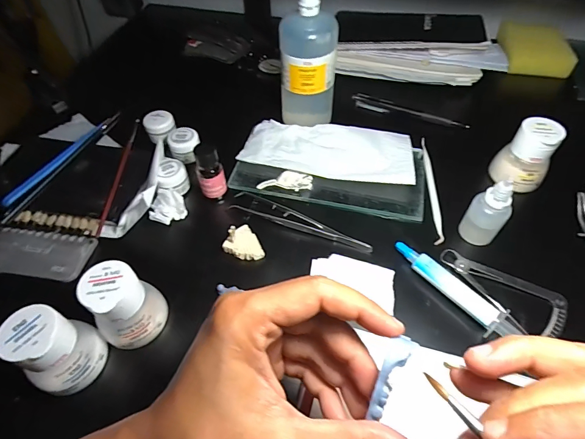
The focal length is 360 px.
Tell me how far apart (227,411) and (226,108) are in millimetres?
545

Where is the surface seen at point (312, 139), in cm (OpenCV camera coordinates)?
(2.3, -9.2, 41.6)

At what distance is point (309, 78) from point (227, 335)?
0.980 ft

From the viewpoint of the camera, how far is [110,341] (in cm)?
28.5

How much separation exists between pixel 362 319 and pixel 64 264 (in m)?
0.279

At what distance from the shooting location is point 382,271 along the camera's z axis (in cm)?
31.6

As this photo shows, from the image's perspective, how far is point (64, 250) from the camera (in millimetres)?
335

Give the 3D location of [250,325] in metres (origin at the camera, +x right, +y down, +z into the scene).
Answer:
(-0.020, 0.049, 0.168)

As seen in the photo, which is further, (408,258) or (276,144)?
(276,144)

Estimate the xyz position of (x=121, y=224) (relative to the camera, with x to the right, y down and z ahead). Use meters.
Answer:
(-0.160, 0.005, 0.340)

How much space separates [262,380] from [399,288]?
175 millimetres

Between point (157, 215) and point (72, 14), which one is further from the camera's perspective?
point (72, 14)

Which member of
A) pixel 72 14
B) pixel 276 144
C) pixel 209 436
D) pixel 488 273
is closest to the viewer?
pixel 209 436

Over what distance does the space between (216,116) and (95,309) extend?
45.8 cm

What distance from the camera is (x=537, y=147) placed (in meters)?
0.338

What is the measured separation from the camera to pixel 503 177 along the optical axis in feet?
1.216

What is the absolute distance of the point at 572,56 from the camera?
1.581 ft

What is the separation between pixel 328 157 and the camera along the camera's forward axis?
1.315 feet

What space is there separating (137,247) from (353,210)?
0.710ft

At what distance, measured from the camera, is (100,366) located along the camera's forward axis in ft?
0.886

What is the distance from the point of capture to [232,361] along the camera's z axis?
165 millimetres

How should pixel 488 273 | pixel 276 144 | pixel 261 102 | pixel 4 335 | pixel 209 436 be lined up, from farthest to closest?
pixel 261 102, pixel 276 144, pixel 488 273, pixel 4 335, pixel 209 436

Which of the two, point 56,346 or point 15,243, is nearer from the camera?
point 56,346
